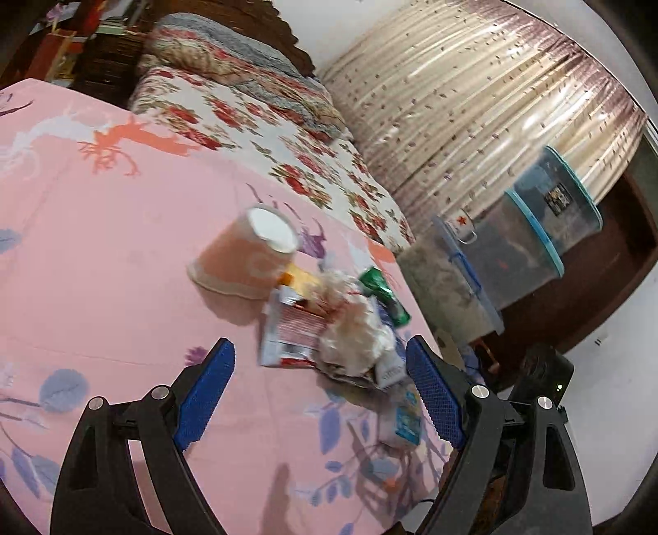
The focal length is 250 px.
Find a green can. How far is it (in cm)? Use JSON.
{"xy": [385, 294], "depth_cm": 35.5}
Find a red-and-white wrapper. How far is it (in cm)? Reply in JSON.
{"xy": [288, 329], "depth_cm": 24.7}
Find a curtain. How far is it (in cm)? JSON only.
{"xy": [473, 91], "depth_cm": 113.3}
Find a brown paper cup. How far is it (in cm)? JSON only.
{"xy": [247, 257], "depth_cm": 19.6}
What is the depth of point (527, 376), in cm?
17.0
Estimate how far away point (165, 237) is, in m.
0.216
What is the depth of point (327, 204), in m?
0.819
